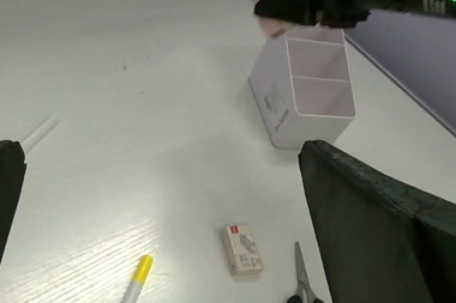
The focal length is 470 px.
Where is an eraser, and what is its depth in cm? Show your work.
Pixel: (240, 247)
Edges: (235, 224), (248, 275)
Size in the image = √((248 - 235)² + (275 - 224)²) = 53 px
Real size ≈ 5.4 cm
Distance = focal length × real size / size in the image = 470 × 5.4 / 53 = 47.9 cm
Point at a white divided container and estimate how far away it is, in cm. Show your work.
Pixel: (299, 78)
Edges: (254, 95), (350, 79)
Size in the image = √((350 - 254)² + (95 - 79)²) = 97 px
Real size ≈ 13.5 cm
Distance = focal length × real size / size in the image = 470 × 13.5 / 97 = 65.4 cm
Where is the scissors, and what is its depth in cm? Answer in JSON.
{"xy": [304, 301], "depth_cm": 49.1}
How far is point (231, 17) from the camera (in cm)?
83.6
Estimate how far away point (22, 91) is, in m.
0.582
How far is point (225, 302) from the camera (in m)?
0.465
